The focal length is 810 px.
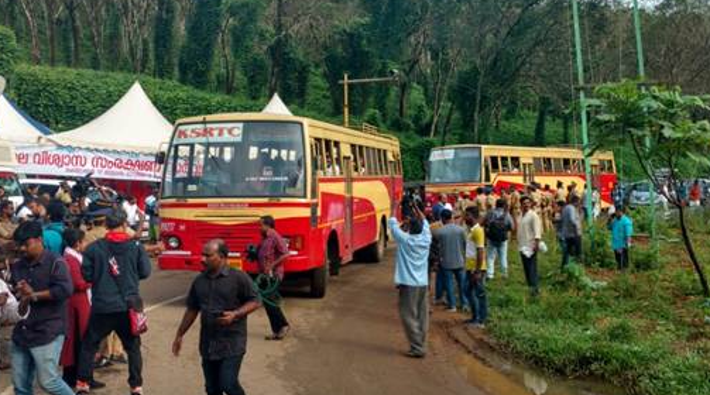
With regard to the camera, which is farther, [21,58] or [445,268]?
[21,58]

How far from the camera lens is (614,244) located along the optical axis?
1666cm

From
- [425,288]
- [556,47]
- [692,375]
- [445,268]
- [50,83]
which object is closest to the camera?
[692,375]

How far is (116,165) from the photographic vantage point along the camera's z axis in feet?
81.5

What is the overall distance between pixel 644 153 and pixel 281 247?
6.11m

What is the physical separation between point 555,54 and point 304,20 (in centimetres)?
1503

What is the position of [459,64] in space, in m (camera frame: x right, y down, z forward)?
(6.56, -8.37, 50.26)

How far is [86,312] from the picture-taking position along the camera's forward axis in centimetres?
756

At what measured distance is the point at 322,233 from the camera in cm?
1315

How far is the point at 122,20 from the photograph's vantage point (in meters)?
51.4

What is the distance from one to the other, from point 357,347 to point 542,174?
23474 millimetres

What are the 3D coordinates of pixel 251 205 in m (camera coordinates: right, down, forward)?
(-1.52, 0.11, 12.05)

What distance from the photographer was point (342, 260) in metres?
15.3

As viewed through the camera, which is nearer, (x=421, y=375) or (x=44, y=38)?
(x=421, y=375)

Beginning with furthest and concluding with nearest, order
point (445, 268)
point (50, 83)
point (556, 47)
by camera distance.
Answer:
point (556, 47) > point (50, 83) > point (445, 268)

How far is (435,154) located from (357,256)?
10151 millimetres

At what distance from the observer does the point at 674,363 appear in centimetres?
865

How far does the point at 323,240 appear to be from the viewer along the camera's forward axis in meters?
13.3

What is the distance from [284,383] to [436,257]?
4.61 m

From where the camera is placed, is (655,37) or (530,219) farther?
(655,37)

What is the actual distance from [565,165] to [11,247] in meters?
28.8

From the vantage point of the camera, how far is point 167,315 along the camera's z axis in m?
12.1

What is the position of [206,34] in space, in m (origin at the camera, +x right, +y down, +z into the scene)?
(-8.78, -9.68, 47.94)
